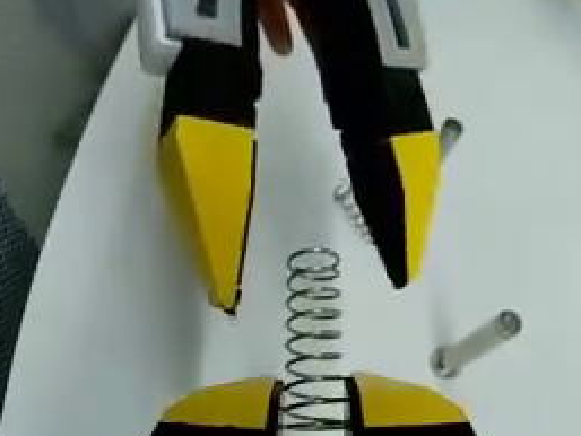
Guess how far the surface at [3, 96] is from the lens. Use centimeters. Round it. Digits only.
22
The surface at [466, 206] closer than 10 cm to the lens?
Nope.
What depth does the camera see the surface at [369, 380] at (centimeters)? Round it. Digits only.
11
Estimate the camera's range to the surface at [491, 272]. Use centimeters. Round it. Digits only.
26
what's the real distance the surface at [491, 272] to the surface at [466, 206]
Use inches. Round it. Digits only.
2
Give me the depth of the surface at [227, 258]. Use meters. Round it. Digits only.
0.12
